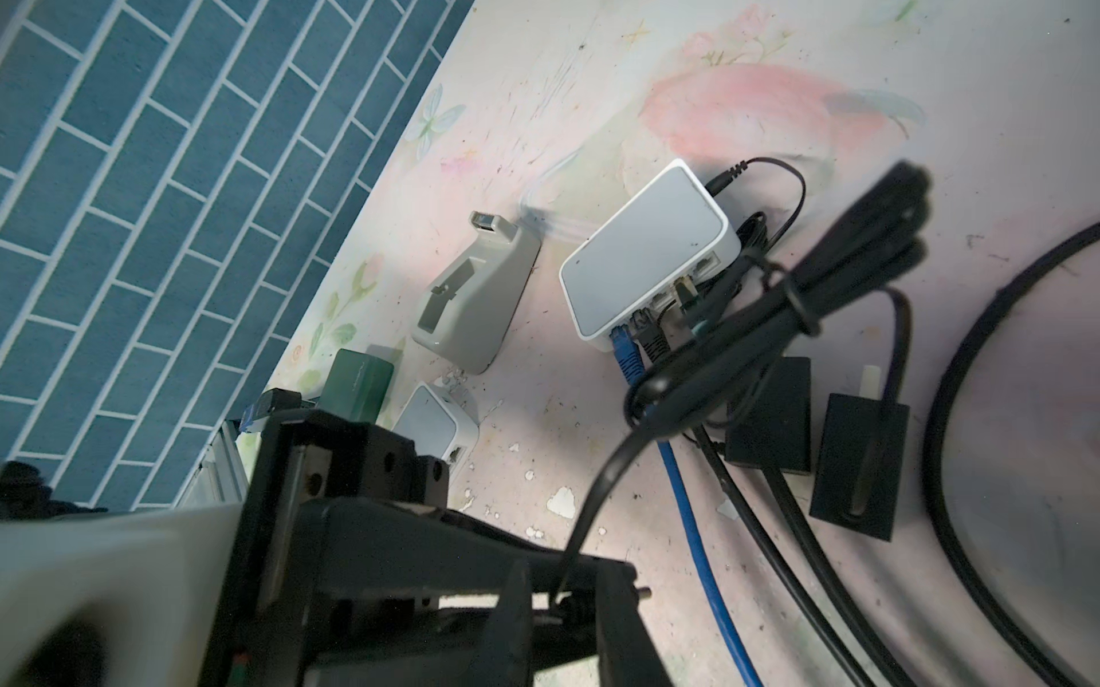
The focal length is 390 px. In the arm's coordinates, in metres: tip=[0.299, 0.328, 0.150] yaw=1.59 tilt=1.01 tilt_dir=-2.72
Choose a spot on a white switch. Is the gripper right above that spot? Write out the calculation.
White switch: pixel (642, 249)
Spot straight below the gripper: (562, 580)
Gap right in the picture ≈ 0.002 m
Gap up in the picture ≈ 0.159 m
Picture right, in the arm's axes = (cos(yaw), sin(yaw)) = (cos(1.59), sin(1.59)) = (-0.019, 1.000)
Picture up, in the arm's axes = (-sin(yaw), cos(yaw)) = (-1.000, -0.019)
Move = gap right × picture right + gap up × picture up = 0.002 × (-0.019, 1.000) + 0.159 × (-1.000, -0.019) = (-0.159, -0.001) m
Goal = tip + move = (0.299, 0.328) + (-0.159, -0.001) = (0.140, 0.327) m
Length of the move = √((-0.159)² + (-0.001)²) = 0.159 m
Lined up (within 0.02 m)? 0.159 ≥ 0.02, so no
